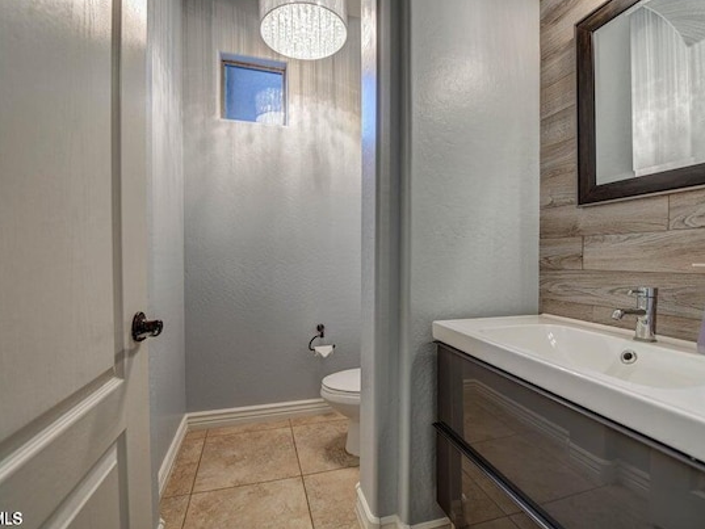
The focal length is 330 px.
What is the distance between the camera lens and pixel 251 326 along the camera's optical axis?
2.20 metres

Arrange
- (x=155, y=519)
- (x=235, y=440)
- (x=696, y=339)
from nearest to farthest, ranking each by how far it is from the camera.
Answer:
(x=696, y=339)
(x=155, y=519)
(x=235, y=440)

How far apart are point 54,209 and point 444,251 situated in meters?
1.08

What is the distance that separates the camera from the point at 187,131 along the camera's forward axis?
204 centimetres

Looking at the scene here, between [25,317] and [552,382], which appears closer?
[25,317]

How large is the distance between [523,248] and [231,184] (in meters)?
1.75

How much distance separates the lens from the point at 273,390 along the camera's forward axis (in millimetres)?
2245

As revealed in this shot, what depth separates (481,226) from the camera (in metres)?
1.28

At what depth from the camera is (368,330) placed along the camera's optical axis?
130 cm

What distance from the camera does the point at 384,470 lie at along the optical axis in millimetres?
1232

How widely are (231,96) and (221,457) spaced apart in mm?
2246

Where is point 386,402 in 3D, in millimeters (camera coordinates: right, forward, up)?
(128, 1234, -522)

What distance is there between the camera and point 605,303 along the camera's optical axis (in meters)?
1.13

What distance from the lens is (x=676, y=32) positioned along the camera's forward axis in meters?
0.93

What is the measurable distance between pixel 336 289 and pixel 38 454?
1.93 metres

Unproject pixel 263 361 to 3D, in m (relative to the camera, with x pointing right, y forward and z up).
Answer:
(-0.61, 2.23, -0.67)

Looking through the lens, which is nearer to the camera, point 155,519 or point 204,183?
point 155,519

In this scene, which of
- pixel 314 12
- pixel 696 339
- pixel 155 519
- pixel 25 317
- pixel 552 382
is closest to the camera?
pixel 25 317

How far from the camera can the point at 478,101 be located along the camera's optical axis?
1.27m

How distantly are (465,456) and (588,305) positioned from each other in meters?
0.70

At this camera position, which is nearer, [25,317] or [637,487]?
[25,317]

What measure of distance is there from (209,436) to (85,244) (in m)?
1.87

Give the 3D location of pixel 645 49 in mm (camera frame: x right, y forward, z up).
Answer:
(898, 1011, 660)
